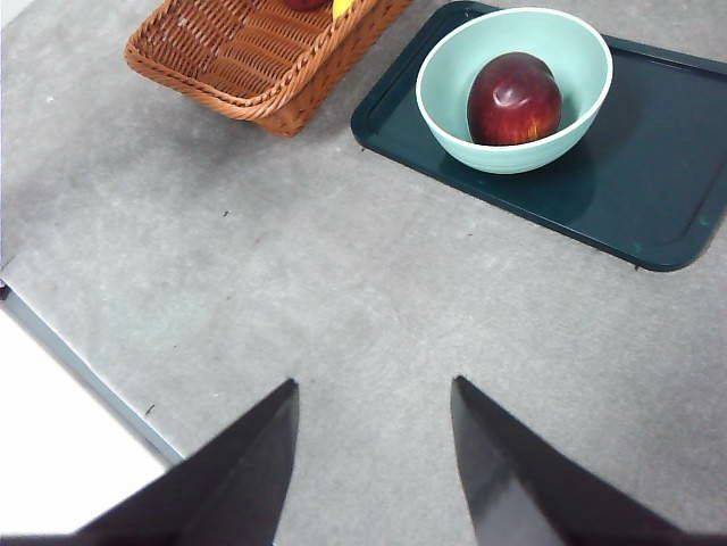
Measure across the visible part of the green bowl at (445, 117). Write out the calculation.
Real size ≈ 11.8 cm
Opposite edges: (437, 139), (597, 33)
Size in pixels = √((597 - 437)² + (139 - 33)²) = 192 px
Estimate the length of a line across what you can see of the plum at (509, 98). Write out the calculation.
Real size ≈ 5.8 cm
Opposite edges: (468, 98), (561, 98)
Size in pixels = 561 - 468 = 93 px
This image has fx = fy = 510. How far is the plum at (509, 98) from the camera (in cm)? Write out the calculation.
Distance = focal length · real size / size in pixels = 510 · 5.8 / 93 = 31.8 cm
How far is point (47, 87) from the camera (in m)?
0.563
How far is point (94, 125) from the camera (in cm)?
51.1
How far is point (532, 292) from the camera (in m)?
0.320
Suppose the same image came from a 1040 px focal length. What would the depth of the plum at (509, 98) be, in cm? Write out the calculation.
Distance = focal length · real size / size in pixels = 1040 · 5.8 / 93 = 64.9 cm
